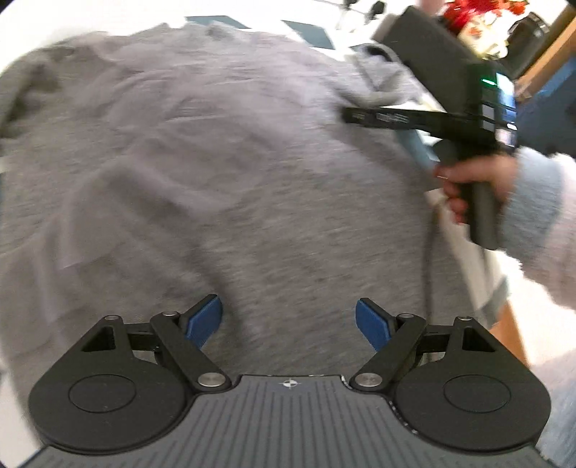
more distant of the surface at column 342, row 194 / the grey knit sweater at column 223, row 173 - the surface at column 342, row 194
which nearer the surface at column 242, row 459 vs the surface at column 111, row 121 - the surface at column 242, row 459
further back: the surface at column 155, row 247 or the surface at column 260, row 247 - the surface at column 260, row 247
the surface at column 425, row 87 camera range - 449 mm
